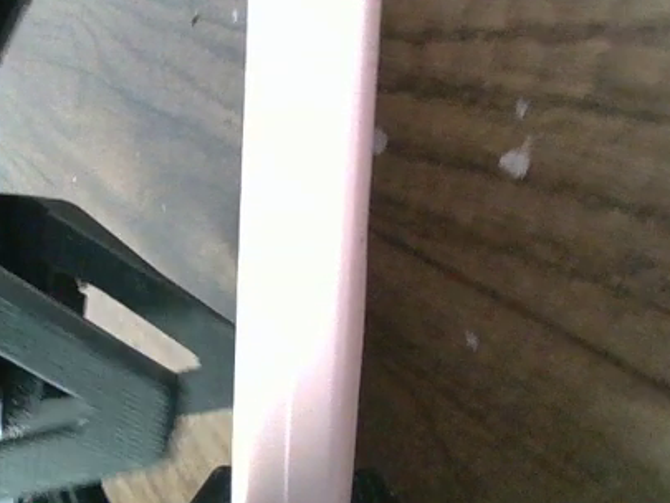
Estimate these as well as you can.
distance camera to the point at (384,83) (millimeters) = 124
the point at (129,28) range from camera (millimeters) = 233
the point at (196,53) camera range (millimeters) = 190
